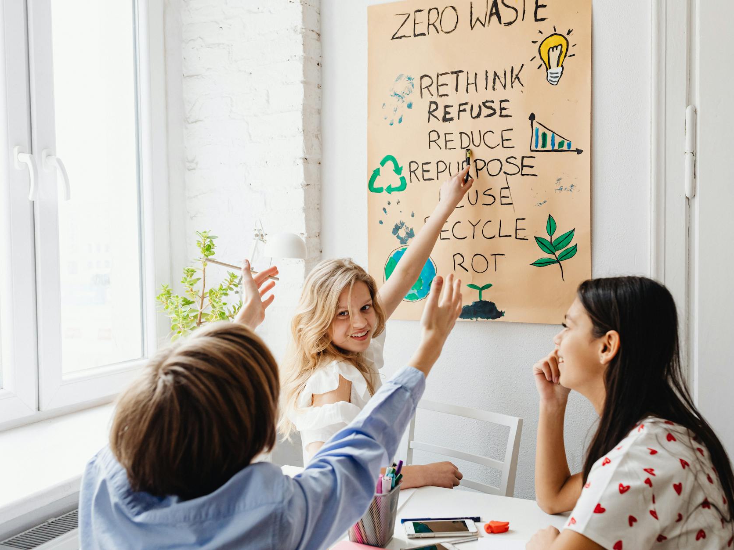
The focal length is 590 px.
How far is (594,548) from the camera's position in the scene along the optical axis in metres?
0.94

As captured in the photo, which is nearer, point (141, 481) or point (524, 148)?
point (141, 481)

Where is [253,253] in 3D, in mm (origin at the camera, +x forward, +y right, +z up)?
(2008, -384, 73)

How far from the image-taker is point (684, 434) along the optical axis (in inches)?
40.6

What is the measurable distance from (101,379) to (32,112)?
35.3 inches

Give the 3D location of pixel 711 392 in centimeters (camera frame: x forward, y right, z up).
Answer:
(169, 101, -35)

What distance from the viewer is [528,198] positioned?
6.22ft

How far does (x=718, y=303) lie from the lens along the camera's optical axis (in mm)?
1685

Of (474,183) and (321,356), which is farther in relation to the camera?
(474,183)

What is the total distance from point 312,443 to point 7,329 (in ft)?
3.29

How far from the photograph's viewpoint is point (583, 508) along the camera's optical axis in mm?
959

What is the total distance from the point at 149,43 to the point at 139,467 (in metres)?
1.96

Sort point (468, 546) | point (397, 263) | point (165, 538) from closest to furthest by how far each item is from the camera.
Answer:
point (165, 538) → point (468, 546) → point (397, 263)

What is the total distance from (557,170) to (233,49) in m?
1.29

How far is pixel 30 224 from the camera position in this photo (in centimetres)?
180

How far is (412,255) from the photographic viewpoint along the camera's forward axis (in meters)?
1.90

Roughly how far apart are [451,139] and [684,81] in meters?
0.72

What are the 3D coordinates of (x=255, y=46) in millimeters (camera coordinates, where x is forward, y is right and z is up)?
(2201, -413, 852)

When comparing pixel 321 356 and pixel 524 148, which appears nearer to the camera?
pixel 321 356

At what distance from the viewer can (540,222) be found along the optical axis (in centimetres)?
189

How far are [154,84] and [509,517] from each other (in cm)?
194

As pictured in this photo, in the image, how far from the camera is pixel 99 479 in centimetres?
78

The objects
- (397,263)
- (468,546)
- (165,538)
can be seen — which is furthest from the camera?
(397,263)
